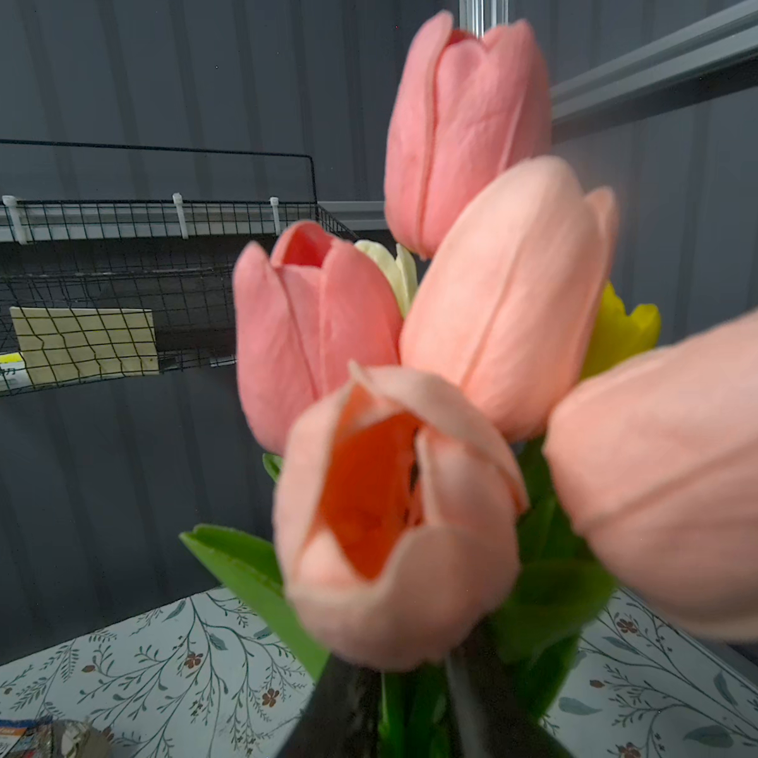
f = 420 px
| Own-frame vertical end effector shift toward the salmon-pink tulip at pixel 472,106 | up |
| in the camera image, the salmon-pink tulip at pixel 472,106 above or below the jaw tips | above |
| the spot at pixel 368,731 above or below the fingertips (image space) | below |
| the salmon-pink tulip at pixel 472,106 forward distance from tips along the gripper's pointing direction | 2.6 centimetres |
